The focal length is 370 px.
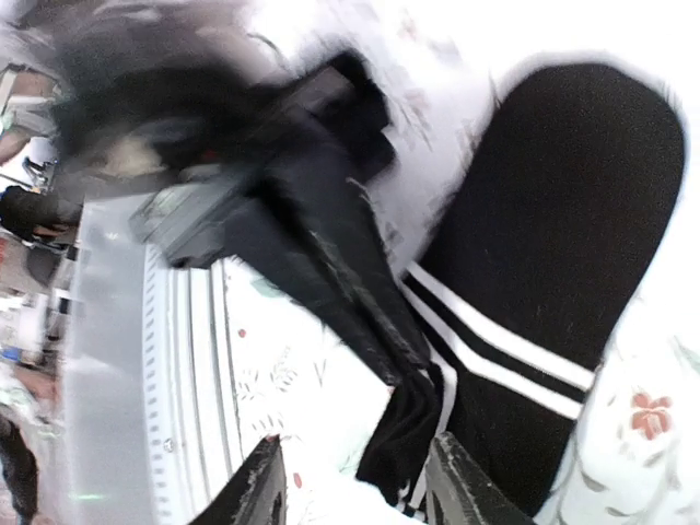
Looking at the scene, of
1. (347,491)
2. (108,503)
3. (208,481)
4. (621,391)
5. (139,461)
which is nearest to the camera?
(621,391)

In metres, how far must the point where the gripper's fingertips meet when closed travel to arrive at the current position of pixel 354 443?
0.05

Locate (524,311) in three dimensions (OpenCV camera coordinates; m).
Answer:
(0.059, 0.017, 0.117)

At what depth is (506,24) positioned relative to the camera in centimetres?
15.1

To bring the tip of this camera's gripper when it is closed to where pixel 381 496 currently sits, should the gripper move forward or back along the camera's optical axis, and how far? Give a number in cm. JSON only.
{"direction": "forward", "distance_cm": 3.3}

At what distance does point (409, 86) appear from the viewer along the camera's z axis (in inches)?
7.04

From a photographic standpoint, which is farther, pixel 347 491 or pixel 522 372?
pixel 347 491

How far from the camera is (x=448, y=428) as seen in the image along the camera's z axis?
121 mm

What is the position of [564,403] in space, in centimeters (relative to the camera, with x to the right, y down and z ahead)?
(6.8, 4.5, 9.9)

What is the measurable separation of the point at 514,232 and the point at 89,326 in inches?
20.63

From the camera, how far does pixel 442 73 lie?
0.551 feet

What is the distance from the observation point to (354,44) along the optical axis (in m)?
0.22

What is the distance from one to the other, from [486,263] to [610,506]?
97mm

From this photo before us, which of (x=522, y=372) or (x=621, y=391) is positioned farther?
(x=522, y=372)

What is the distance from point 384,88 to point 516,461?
18.6 centimetres

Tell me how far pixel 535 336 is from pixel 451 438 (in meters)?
0.05

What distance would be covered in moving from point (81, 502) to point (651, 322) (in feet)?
1.98

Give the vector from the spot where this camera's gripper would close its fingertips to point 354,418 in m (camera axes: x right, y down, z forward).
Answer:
(0.000, 0.013, 0.052)

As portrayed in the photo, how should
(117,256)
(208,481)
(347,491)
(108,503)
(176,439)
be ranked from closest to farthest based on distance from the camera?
(347,491)
(208,481)
(176,439)
(108,503)
(117,256)

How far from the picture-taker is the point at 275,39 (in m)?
0.30

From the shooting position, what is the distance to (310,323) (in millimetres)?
174

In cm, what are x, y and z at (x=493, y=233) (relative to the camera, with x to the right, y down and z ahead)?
(5.2, -1.0, 13.1)

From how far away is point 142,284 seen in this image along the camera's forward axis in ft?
1.03

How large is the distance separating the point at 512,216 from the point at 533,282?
0.03m

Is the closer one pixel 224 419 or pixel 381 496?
pixel 381 496

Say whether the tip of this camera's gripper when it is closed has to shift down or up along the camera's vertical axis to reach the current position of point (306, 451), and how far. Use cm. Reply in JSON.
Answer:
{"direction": "down", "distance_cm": 3.5}

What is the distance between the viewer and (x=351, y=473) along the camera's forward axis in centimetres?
13.8
